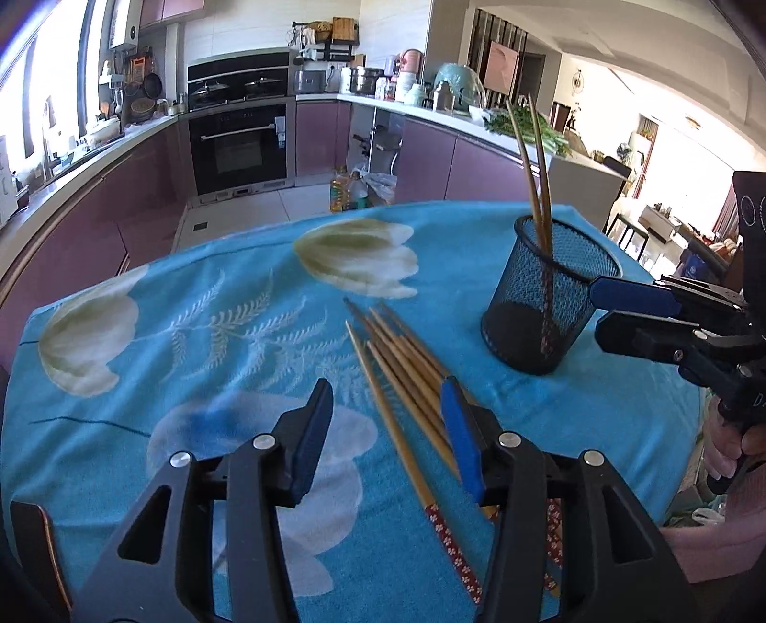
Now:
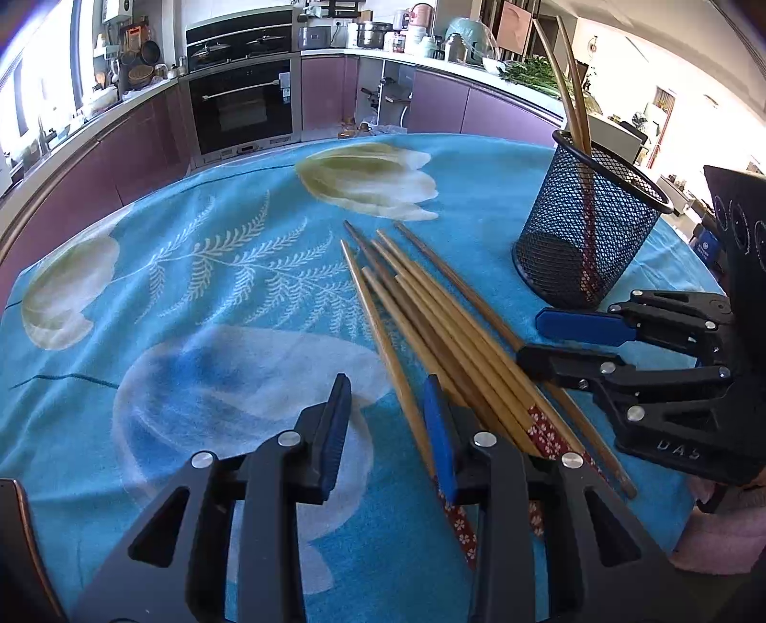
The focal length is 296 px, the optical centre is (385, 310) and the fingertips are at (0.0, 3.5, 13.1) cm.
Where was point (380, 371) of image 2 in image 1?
[367, 429]
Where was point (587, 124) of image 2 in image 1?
[549, 200]
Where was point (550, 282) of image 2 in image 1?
[512, 348]
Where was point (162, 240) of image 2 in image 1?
[178, 307]
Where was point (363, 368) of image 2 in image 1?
[354, 428]
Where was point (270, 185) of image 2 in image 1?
[273, 262]
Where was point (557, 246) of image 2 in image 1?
[523, 313]
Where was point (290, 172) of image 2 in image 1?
[289, 250]
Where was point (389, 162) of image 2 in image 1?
[376, 237]
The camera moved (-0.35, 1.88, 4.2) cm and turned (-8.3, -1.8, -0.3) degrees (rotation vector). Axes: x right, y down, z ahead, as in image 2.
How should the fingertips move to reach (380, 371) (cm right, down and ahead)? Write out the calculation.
Match in image 1: (367, 429)
Lens distortion: too large to triangulate
Estimated depth ≈ 13.6 cm
Right of the camera = (x − centre x) × depth ÷ focal length = (380 − 385) × 13.6 ÷ 296 = -0.2 cm
Down from the camera = (y − centre y) × depth ÷ focal length = (371 − 310) × 13.6 ÷ 296 = 2.8 cm
From the fingertips = (right, down, depth) − fingertips = (-0.2, 2.8, 13.6) − (0.0, 3.5, 13.1) = (-0.2, -0.7, 0.5) cm
Would closing now pinch that exact spot? maybe
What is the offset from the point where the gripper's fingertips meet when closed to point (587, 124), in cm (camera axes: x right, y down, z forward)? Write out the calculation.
Match in image 1: (549, 200)
Lens distortion: too large to triangulate
Estimated depth ≈ 13.1 cm
Right of the camera ≈ 13.4 cm
Down from the camera ≈ -12.3 cm
From the fingertips = (right, down, depth) − fingertips = (13.4, -12.3, 13.1) − (0.0, 3.5, 13.1) = (13.4, -15.8, 0.0) cm
Would closing now pinch that exact spot? no
